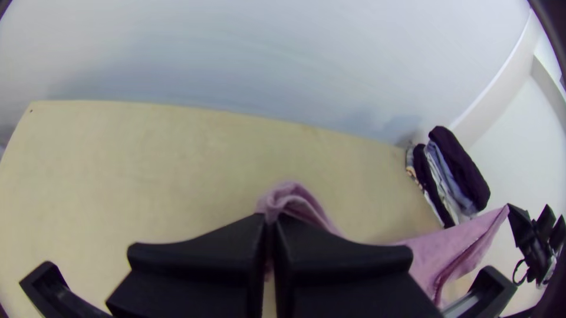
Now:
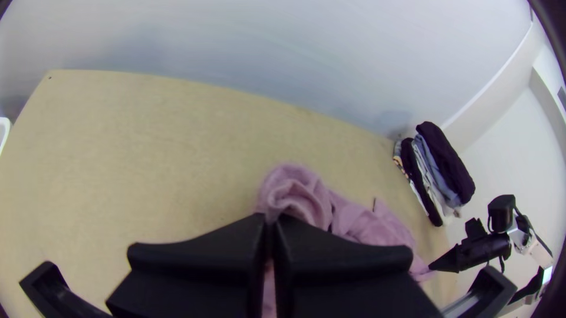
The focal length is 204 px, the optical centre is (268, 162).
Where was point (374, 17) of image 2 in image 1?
[378, 17]
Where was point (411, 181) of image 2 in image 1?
[426, 192]
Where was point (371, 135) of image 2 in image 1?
[381, 146]
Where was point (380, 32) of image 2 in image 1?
[386, 33]
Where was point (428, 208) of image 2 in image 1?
[444, 218]
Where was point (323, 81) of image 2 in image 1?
[327, 92]
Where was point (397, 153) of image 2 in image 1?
[410, 163]
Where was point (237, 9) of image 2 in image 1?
[224, 17]
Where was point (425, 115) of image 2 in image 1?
[434, 117]
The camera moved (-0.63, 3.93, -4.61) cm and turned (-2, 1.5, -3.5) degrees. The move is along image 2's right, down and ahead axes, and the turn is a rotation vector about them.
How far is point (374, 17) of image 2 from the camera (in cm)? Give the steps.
Match in image 1: (378, 17)
Lens distortion: too large to triangulate
Depth ≈ 33.3 cm
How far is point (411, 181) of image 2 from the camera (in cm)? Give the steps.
Match in image 1: (426, 192)
Lens distortion: too large to triangulate
Depth ≈ 52.6 cm
